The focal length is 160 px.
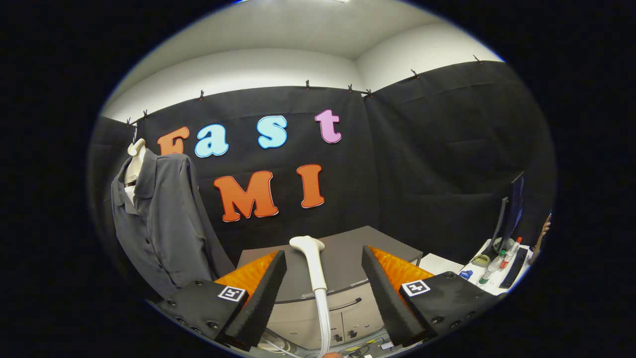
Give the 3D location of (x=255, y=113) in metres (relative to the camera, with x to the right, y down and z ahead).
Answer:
(-0.461, -0.581, 0.964)

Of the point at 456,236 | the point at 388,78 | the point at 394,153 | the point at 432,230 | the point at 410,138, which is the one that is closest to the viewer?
the point at 456,236

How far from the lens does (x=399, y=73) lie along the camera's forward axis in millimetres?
1181

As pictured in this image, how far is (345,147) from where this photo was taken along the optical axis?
4.038ft

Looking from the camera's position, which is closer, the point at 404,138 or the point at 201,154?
the point at 201,154

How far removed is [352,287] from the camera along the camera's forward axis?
31.1 centimetres

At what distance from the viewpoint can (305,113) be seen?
110.4 cm

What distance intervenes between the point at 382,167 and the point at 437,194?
54.5cm

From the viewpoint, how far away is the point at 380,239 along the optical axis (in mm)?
512

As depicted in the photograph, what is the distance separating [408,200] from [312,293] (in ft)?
3.449

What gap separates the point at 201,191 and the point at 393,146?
144.4cm

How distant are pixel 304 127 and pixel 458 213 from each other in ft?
4.069

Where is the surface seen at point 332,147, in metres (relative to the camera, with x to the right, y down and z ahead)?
(0.081, -0.330, 1.191)

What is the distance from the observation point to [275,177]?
103.0cm

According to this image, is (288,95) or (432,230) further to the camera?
(288,95)

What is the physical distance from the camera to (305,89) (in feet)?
3.609

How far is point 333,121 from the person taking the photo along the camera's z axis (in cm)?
118.7

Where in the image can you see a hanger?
[135, 158]

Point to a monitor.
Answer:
(512, 214)

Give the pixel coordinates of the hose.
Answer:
(324,323)
